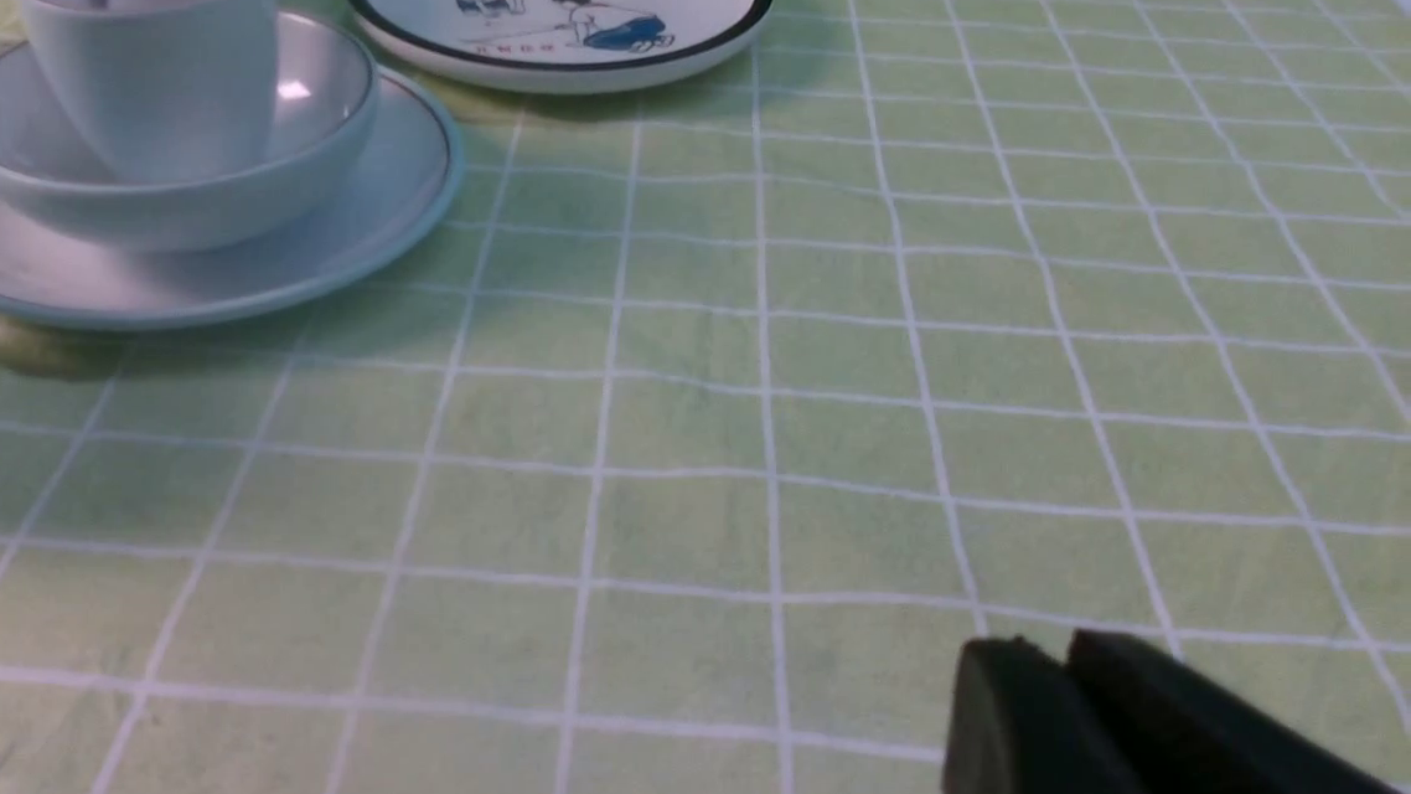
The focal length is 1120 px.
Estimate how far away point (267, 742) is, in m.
0.248
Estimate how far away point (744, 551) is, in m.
0.294
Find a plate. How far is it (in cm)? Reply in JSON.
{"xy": [526, 25], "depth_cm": 51.2}
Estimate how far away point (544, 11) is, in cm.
52.4
